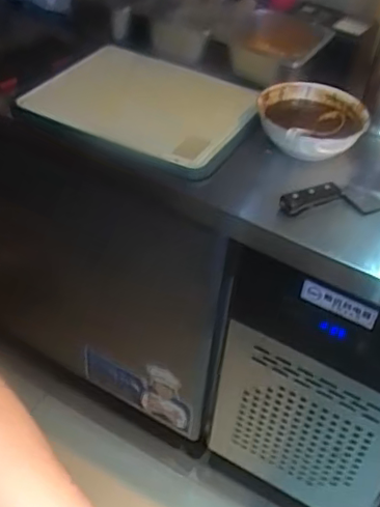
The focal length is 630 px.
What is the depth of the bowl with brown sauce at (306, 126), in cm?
104.4
